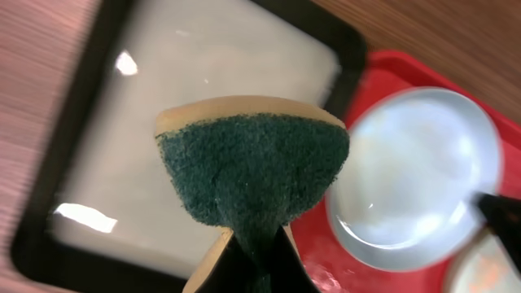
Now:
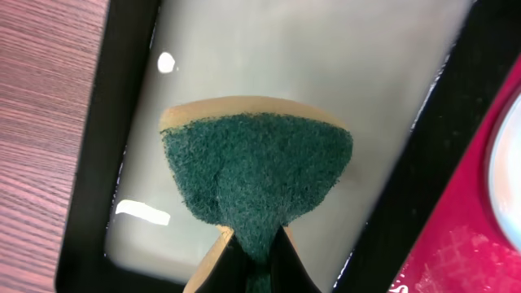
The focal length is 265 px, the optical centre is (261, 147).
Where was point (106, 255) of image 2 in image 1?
[50, 232]
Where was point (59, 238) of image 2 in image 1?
[6, 216]
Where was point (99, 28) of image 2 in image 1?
[67, 52]
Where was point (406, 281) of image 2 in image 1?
hidden
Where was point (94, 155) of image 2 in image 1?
[53, 148]
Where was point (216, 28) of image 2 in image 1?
[159, 64]
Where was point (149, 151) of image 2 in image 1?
[98, 149]
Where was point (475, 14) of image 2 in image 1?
[336, 76]
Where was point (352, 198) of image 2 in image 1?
hidden
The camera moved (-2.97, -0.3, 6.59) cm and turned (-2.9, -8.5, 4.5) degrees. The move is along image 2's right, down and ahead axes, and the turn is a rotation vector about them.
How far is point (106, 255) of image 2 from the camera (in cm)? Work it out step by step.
In image 1: (50, 232)
Lens distortion: small
Without the rotation = (50, 232) rotated by (2.9, 8.5, -4.5) degrees = (116, 223)
Shift in y = 223 − 255 = -32 px
Pixels from centre = 223 − 147 = 76 px
Depth = (focal length × move down − pixels from centre × move ahead) / shift = (265 × (-0.3) − 76 × 6.59) / (-32) = (-79.5 − 500.84) / (-32) = -580.34 / (-32) = 18.1 cm
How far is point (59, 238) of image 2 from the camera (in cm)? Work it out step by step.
In image 1: (6, 216)
Lens distortion: small
Without the rotation = (6, 216) rotated by (2.9, 8.5, -4.5) degrees = (80, 211)
Shift in y = 211 − 238 = -27 px
Pixels from centre = 211 − 147 = 64 px
Depth = (focal length × move down − pixels from centre × move ahead) / shift = (265 × (-0.3) − 64 × 6.59) / (-27) = (-79.5 − 421.76) / (-27) = -501.26 / (-27) = 18.6 cm
